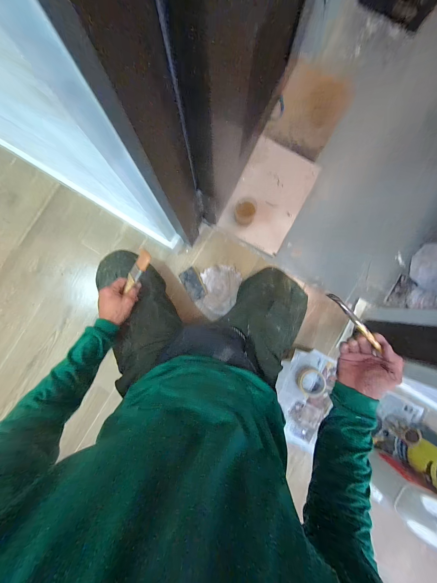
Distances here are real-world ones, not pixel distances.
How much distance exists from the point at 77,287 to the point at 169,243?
407 millimetres

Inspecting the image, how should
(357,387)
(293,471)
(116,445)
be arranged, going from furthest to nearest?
1. (293,471)
2. (357,387)
3. (116,445)

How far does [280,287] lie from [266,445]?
374mm

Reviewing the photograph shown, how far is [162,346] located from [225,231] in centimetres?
49.5

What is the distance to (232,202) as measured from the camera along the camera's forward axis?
30.62 inches

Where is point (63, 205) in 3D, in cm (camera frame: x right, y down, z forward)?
(-59.8, -33.0, 80.7)

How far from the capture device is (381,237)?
0.80 meters

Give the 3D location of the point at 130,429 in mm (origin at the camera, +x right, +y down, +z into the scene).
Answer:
(-153, 238, 362)

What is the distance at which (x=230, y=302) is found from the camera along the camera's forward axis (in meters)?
0.77

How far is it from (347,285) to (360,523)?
67.1cm

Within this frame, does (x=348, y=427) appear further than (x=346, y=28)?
No

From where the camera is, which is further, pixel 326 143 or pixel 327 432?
pixel 326 143

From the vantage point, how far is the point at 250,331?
0.53m

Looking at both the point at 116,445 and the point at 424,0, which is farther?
the point at 424,0

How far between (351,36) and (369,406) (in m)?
1.29

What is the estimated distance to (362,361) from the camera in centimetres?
38.6

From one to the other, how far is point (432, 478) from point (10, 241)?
163.3cm

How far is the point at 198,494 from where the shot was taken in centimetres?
33.8

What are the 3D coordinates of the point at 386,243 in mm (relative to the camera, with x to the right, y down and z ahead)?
(644, -183, 802)

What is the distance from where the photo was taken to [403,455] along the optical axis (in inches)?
27.76

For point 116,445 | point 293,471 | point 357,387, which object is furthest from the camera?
point 293,471

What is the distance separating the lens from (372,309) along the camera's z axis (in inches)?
31.13

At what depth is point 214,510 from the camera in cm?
32.9
